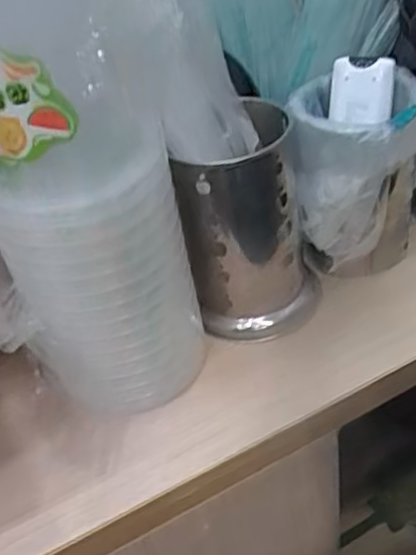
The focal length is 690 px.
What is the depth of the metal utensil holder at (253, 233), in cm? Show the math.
Opposite edges: (239, 97), (282, 332)
True size ≈ 19.2 cm
Apparent size = sqrt((282 - 239)^2 + (332 - 97)^2) = 239 px
Depth = focal length * true size / apparent size = 690 * 19.2 / 239 = 55.4 cm
